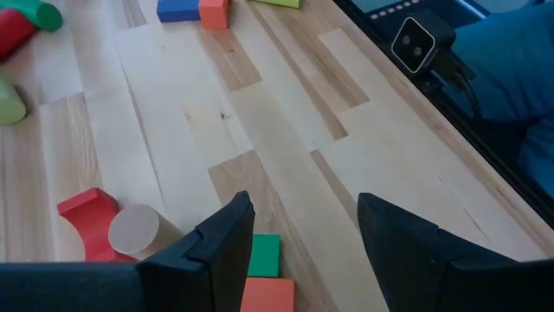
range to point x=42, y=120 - 277mm.
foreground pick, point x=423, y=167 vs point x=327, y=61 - Point x=423, y=167.
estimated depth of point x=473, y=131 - 269mm.
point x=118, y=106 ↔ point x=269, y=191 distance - 182mm.
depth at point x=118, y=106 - 286mm.
